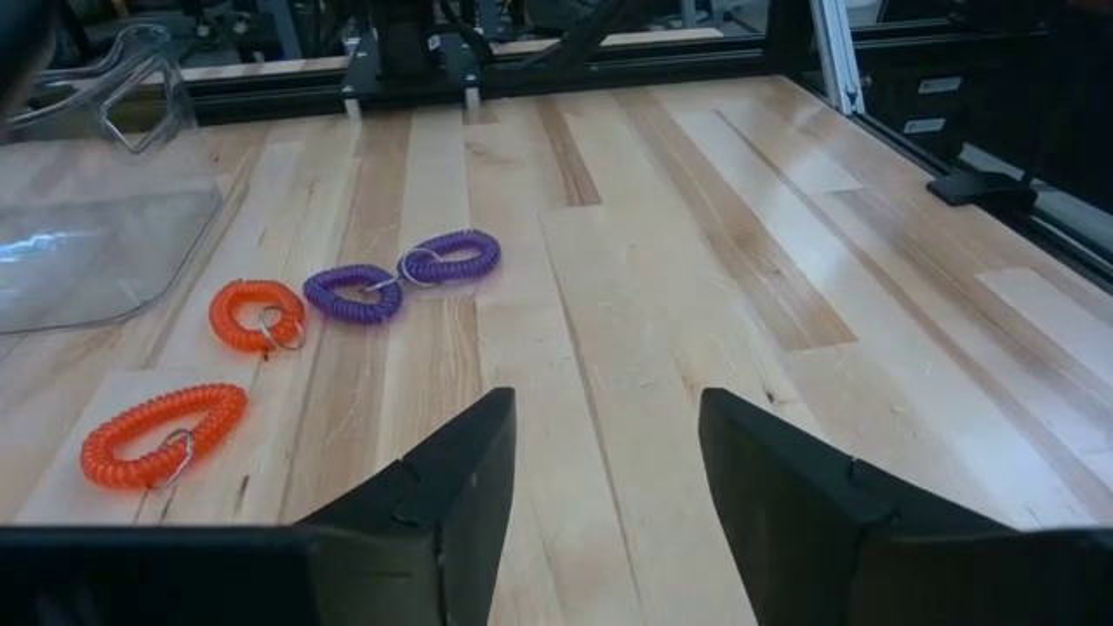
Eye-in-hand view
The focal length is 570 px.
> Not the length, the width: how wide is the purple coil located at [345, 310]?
About 53 mm
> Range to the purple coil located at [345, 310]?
About 292 mm
